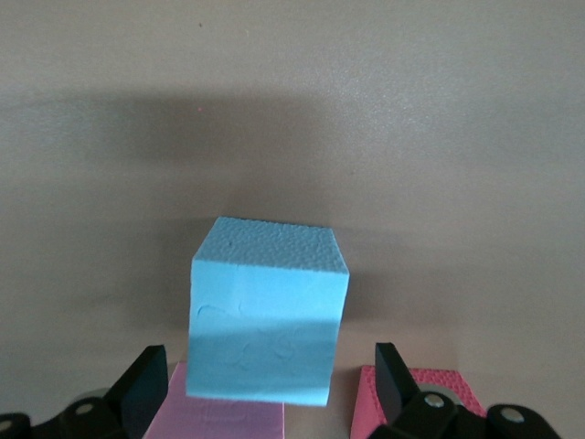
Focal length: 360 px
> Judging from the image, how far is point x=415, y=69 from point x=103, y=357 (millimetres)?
230 millimetres
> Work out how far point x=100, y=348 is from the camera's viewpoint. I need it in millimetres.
204 millimetres
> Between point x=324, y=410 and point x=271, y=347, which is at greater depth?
point x=324, y=410
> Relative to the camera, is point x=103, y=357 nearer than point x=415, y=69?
no
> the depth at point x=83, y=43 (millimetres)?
160 millimetres
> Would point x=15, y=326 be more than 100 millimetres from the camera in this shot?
yes
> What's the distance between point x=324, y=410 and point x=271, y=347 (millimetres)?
105 millimetres
